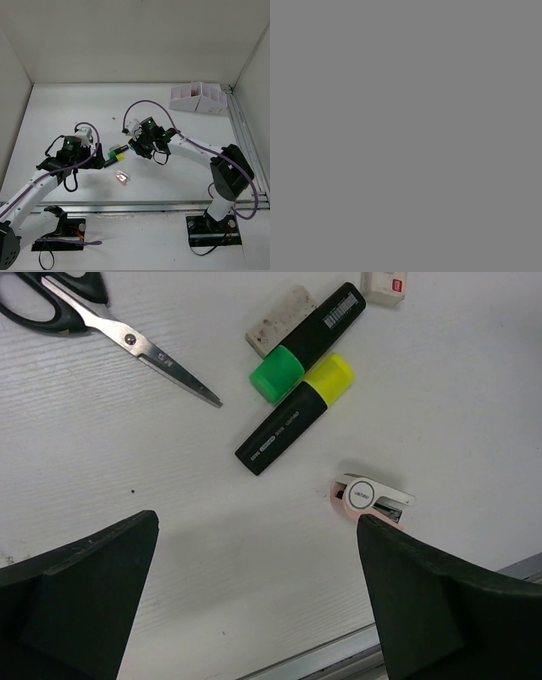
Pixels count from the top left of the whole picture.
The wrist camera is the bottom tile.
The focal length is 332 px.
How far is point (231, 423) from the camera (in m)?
0.238
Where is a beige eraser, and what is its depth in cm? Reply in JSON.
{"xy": [279, 330], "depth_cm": 22.9}
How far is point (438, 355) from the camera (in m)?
0.273
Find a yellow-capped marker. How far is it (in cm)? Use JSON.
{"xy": [295, 415], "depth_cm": 23.5}
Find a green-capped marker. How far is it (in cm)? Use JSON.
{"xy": [313, 339], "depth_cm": 23.2}
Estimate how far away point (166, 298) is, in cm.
21.9
